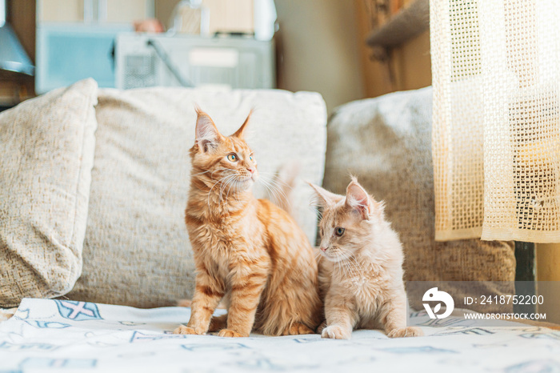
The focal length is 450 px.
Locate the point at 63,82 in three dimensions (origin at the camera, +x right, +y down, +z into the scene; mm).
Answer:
(-1575, -760, 3242)

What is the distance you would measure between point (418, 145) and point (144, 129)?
34.0 inches

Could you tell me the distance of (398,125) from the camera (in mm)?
1387

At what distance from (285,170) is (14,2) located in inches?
157

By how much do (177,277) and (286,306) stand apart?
0.41 m

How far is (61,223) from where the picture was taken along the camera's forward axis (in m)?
1.20

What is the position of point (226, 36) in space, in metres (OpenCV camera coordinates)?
(-0.37, -1.04, 3.09)

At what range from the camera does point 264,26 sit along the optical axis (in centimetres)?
350

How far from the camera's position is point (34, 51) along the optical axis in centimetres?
404

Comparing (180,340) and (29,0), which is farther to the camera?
(29,0)

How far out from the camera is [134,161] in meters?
1.43

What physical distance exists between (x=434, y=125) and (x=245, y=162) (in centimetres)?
54

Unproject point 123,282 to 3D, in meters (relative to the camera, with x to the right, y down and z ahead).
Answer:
(-0.46, 0.28, 1.32)

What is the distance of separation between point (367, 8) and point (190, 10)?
5.27 feet

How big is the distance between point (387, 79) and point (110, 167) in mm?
1443

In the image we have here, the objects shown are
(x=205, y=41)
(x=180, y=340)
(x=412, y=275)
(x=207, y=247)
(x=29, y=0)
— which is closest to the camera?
(x=180, y=340)

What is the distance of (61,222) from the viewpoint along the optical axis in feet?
3.94

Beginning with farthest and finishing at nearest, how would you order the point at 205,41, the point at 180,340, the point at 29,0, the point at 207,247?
the point at 29,0
the point at 205,41
the point at 207,247
the point at 180,340

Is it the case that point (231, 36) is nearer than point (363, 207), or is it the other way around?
point (363, 207)

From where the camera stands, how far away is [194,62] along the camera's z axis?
297 cm

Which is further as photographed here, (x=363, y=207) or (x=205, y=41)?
(x=205, y=41)

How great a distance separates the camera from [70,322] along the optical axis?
42.4 inches

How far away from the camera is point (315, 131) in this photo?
4.92 feet
